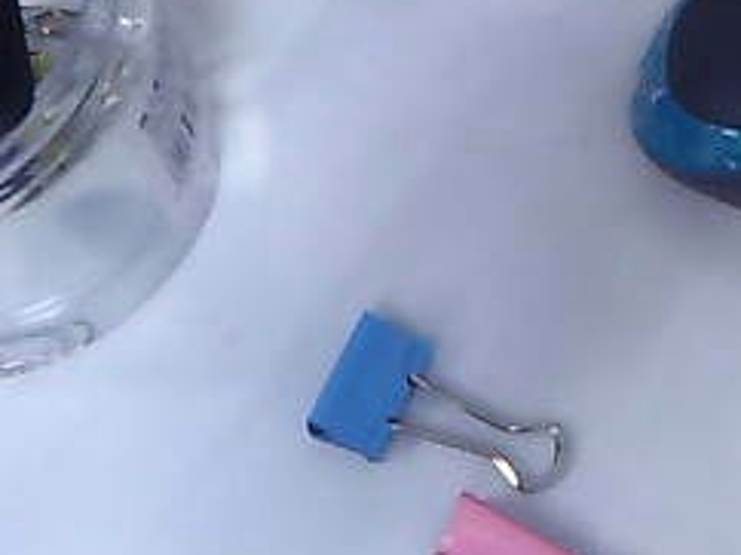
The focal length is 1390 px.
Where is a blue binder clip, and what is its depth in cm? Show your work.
Pixel: (372, 384)
Edge pixels: (335, 369), (551, 477)
Size in pixels = sqrt((551 - 335)^2 + (477 - 369)^2) = 241 px
True size ≈ 4.7 cm
Distance from the camera = focal length * true size / size in pixels = 1390 * 4.7 / 241 = 27.1 cm
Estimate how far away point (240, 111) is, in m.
0.316
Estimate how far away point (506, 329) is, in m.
0.281
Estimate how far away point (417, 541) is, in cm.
26.4
